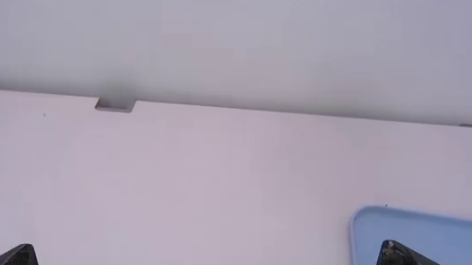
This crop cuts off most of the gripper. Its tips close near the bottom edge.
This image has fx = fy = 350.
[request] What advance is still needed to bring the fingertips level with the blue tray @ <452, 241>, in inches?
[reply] That'd be 9.3 inches.
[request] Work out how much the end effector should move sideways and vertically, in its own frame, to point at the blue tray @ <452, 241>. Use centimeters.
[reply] Go 28.7 centimeters right and 21.4 centimeters down.
